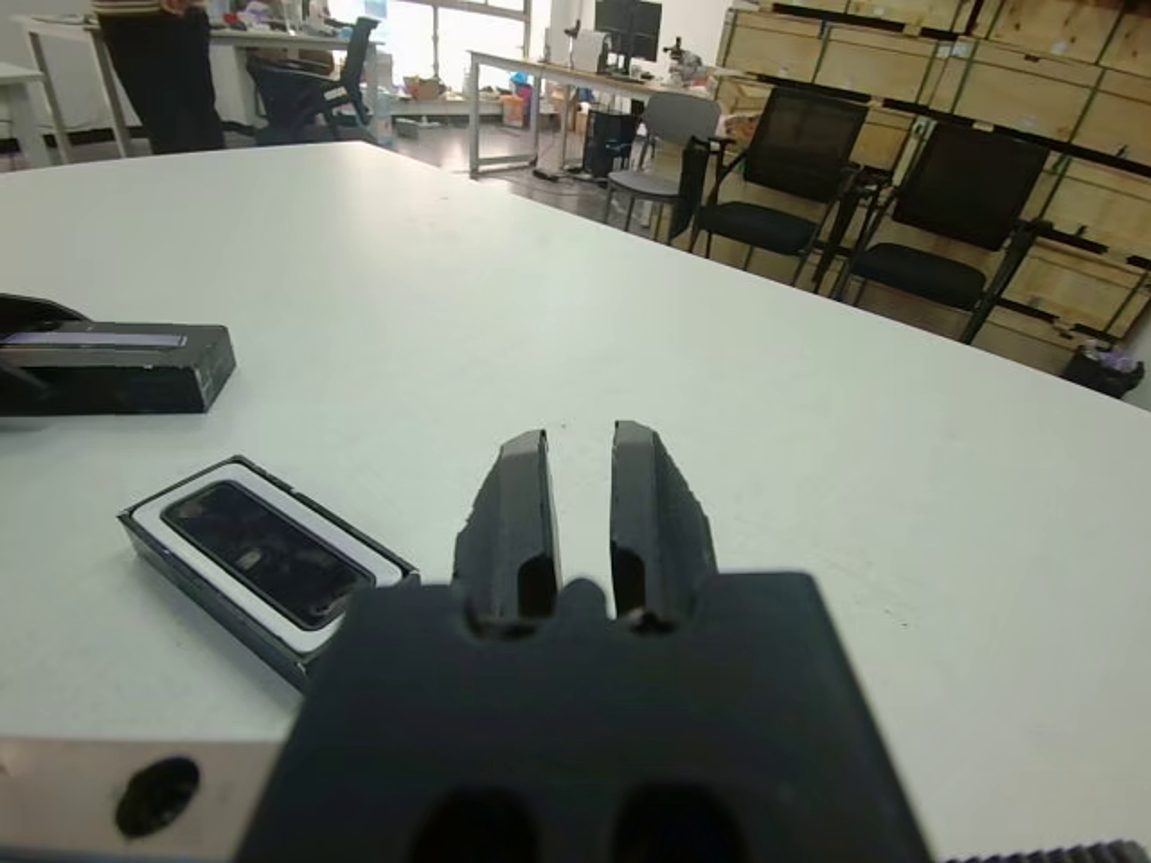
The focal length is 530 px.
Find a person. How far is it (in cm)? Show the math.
Pixel: (151, 63)
Endpoints: (118, 80), (211, 68)
Size in the image = √((211 − 118)² + (80 − 68)²) = 94 px
Physical size ≈ 28.8 cm
Depth = focal length × physical size ÷ size in the image = 530 × 28.8 ÷ 94 = 162.4 cm
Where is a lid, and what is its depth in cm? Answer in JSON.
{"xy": [108, 356], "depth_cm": 26.5}
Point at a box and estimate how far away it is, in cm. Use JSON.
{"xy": [211, 578], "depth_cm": 18.3}
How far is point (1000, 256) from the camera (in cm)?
185.7
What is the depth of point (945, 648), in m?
0.231
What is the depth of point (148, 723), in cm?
16.4
